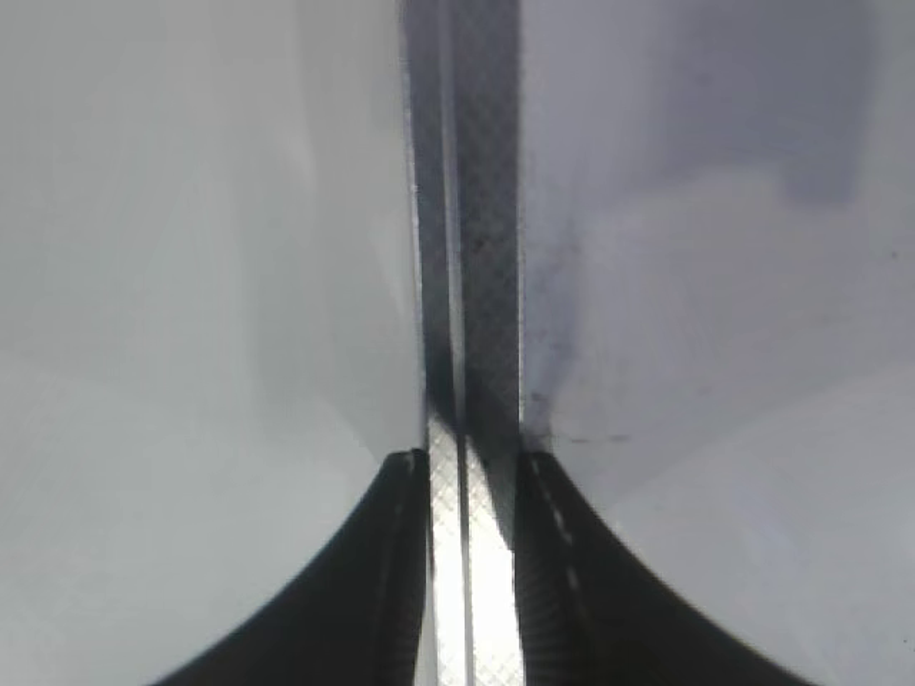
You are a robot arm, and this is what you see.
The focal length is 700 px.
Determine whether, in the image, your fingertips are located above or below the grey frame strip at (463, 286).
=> Below.
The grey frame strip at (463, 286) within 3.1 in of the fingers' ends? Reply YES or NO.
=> YES.
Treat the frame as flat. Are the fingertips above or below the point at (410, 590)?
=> Above.
